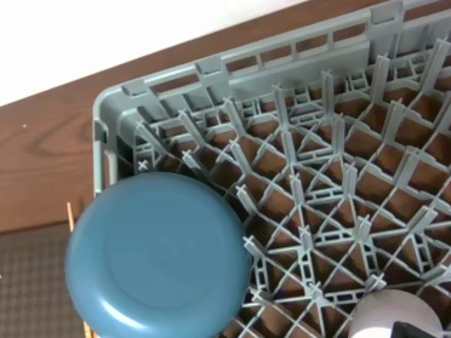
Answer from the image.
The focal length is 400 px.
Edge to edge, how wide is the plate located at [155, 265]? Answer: 0.179m
